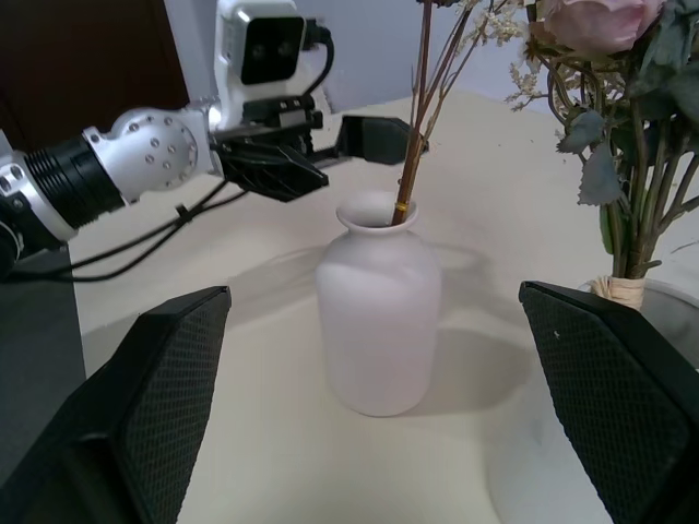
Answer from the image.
How far is it from the spot at pixel (x=262, y=183) over to the spot at pixel (x=63, y=204)?
Options: 21.3 centimeters | 12.3 centimeters | 36.9 centimeters | 7.1 centimeters
=> 12.3 centimeters
How far is it from the spot at pixel (x=188, y=323) over to the spot at pixel (x=264, y=80)?
Options: 38.2 centimeters | 21.1 centimeters
=> 21.1 centimeters
How far is it from the spot at pixel (x=268, y=156) over to the spot at pixel (x=359, y=352)?
Options: 8.7 centimeters | 12.7 centimeters | 5.9 centimeters
=> 12.7 centimeters
the spot at pixel (x=533, y=49) vs the spot at pixel (x=268, y=156), which is further away
Options: the spot at pixel (x=268, y=156) | the spot at pixel (x=533, y=49)
=> the spot at pixel (x=268, y=156)
From the camera, how far is the spot at pixel (x=188, y=323)?
Options: 4.3 centimeters | 13.7 centimeters | 7.7 centimeters | 24.5 centimeters
=> 7.7 centimeters
